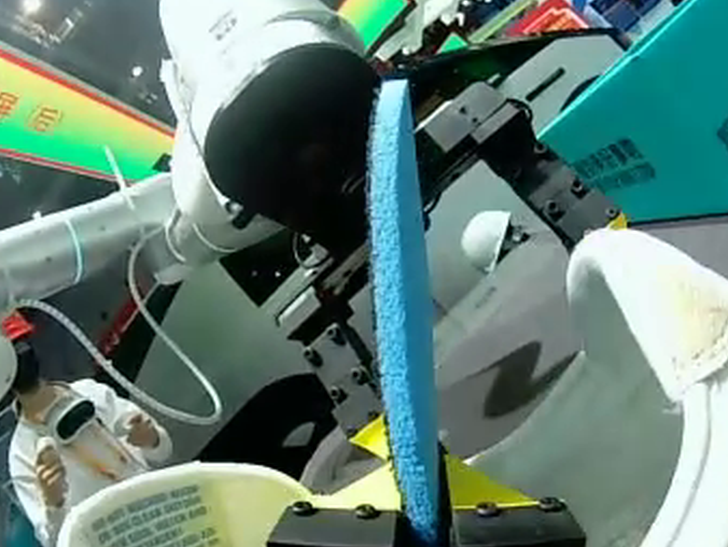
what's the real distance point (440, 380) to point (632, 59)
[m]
0.460 m
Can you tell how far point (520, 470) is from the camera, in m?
0.129 m
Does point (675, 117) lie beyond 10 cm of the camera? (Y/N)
Y
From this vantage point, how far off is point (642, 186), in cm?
35.5 cm
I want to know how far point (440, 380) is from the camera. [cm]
59.3 cm
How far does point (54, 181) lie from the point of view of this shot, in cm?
519.4 cm
